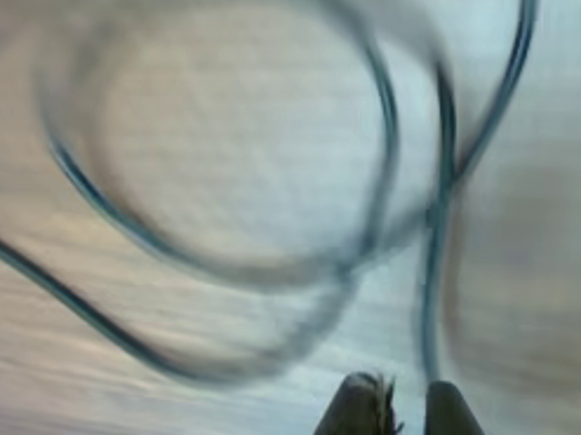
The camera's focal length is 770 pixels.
closer to camera: the spot at (349, 154) or the spot at (76, 426)?
The closer one is the spot at (349, 154).

what is distance of the spot at (405, 201) to the camera
A rough figure will do.
That's 26 cm.

Depth to the spot at (335, 151), please. A rough figure will do.
26 cm.

Give me the direct distance from the spot at (349, 154) to the spot at (172, 48). A rough figure will do.
It's about 7 cm.

Give me the range from the camera to the spot at (245, 365). A rough figure will do.
That's 28 cm.

